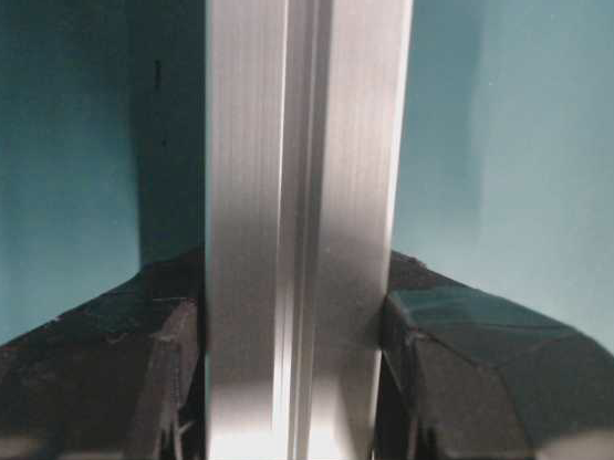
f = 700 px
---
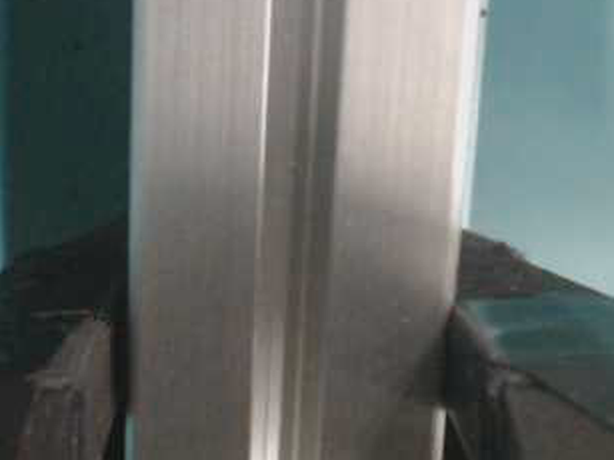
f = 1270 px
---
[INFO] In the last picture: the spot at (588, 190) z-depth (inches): 6
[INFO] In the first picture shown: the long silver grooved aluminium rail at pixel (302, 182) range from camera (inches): 4
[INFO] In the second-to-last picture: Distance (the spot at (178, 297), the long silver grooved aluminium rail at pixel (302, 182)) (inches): 1
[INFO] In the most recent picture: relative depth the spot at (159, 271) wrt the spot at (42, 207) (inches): -2
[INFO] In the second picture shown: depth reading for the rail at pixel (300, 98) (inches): 4
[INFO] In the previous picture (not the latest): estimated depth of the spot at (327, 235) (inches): 4
